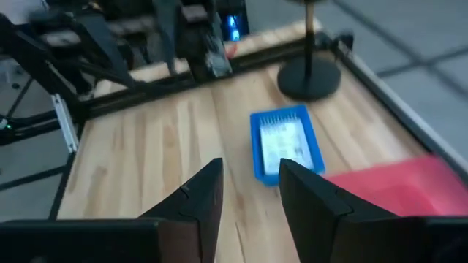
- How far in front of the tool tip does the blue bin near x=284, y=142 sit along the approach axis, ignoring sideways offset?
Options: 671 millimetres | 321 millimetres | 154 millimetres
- 321 millimetres
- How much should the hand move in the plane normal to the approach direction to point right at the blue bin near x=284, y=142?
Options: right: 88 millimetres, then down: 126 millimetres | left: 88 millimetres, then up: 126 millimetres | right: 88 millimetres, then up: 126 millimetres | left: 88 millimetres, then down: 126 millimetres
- right: 88 millimetres, then down: 126 millimetres
